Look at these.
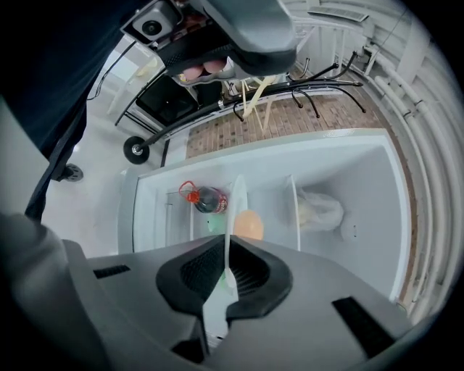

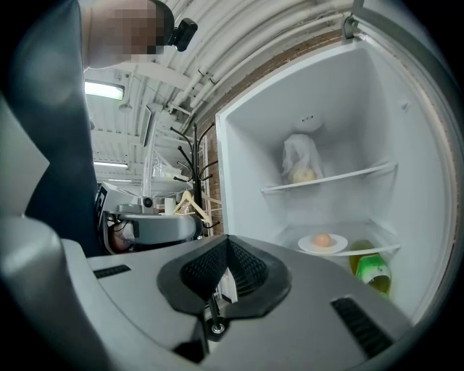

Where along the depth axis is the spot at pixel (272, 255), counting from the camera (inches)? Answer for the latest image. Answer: 2.6 inches
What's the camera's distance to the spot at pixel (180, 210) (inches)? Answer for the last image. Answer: 28.4 inches
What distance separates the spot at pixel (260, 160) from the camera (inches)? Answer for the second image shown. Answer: 16.1 inches
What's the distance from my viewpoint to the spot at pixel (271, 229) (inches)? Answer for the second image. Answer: 15.0 inches
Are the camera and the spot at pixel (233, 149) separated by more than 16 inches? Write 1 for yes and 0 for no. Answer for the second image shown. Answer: 0
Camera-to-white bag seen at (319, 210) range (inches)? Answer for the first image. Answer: 13.2 inches
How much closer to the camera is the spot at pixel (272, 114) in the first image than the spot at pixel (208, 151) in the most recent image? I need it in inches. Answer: 22.5 inches
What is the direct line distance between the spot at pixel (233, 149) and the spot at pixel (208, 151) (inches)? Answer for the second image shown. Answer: 47.5 inches
